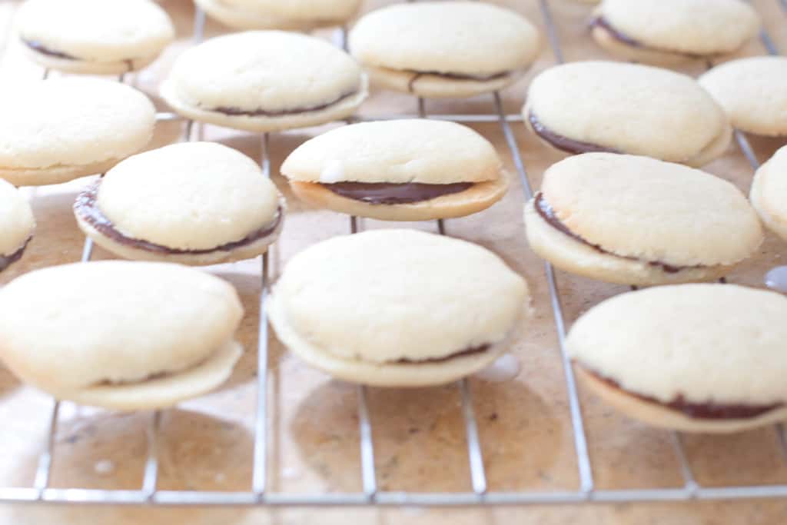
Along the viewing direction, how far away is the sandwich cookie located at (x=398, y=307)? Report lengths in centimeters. Depth: 33.7 cm.
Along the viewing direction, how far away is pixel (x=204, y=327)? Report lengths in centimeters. Depth: 33.6 cm.
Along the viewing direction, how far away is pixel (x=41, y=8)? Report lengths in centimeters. Depth: 45.6 cm.
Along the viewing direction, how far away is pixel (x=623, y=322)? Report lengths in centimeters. Depth: 33.8 cm.
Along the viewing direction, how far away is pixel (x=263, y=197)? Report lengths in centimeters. Depth: 37.9 cm.
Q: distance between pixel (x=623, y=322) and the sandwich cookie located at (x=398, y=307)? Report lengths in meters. Somewhere around 0.050 m.
